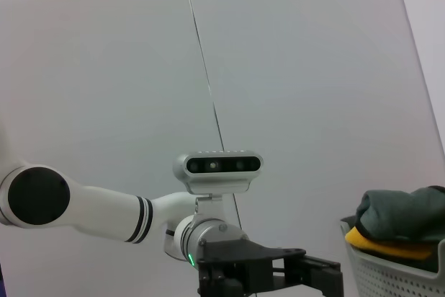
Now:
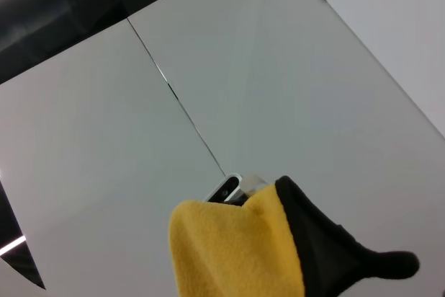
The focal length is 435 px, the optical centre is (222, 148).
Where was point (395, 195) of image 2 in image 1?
[345, 101]
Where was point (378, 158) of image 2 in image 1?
[344, 60]
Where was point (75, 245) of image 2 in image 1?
[3, 33]
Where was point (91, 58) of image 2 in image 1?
out of view
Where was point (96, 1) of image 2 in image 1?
out of view
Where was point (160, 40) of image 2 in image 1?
out of view
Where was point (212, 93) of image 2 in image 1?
out of view
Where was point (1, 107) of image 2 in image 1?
out of view
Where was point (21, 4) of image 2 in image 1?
out of view
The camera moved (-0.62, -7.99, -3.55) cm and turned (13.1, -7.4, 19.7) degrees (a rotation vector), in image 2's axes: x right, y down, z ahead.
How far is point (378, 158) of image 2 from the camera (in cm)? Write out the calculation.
Same point in image 1: (344, 60)
Lens distortion: small
Without the rotation = (344, 60) rotated by (-13.1, 7.4, -19.7) degrees = (381, 112)
Parallax in y = 112 - 158 = -46 px
Pixels from centre = 112 - 148 = -36 px
Depth = (focal length * move down - pixels from centre * move ahead) / parallax = (435 * (-7.99) - (-36) * (-3.55)) / (-46) = (-3475.65 - 127.8) / (-46) = -3603.45 / (-46) = 78.3 cm
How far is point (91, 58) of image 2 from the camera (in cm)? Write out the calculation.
Same point in image 1: out of view, so can't triangulate
Depth ~ 90.8 cm
